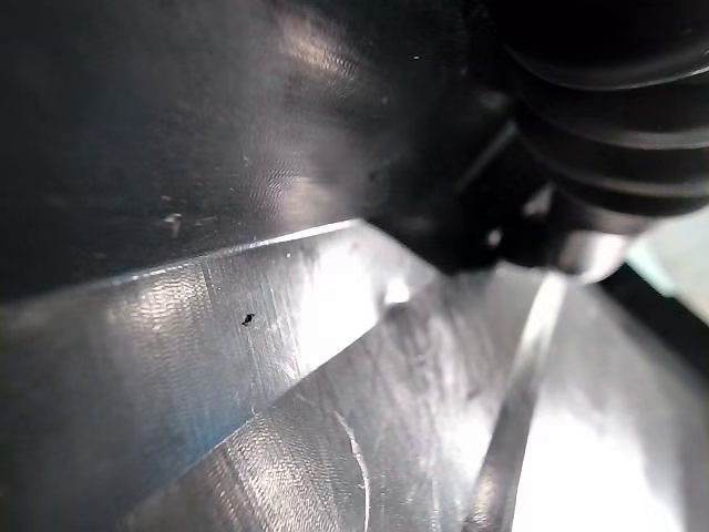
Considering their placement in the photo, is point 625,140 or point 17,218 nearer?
point 17,218

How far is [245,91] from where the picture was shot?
5.0 centimetres

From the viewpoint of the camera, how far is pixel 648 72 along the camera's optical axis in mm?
65

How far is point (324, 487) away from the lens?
0.07m

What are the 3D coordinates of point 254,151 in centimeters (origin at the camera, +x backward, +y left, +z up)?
(-5.9, 2.0, 2.2)

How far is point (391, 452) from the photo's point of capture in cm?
8.0

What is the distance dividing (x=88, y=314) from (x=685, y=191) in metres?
0.12

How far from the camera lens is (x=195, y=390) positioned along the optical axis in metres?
0.06

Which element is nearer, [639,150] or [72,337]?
[72,337]

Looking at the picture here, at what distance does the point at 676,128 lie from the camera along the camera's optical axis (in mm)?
67

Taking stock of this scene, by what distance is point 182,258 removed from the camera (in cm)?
6.0

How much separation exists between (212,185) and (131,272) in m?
0.02

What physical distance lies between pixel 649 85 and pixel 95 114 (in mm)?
105

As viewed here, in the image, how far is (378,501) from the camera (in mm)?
74

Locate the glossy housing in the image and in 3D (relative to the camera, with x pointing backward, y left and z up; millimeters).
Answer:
[222,366], at (-63, 28, -17)

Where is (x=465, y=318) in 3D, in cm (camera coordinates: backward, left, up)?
(-12.1, -3.5, -1.5)

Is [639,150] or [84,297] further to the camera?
[639,150]

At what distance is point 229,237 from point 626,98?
0.10 metres
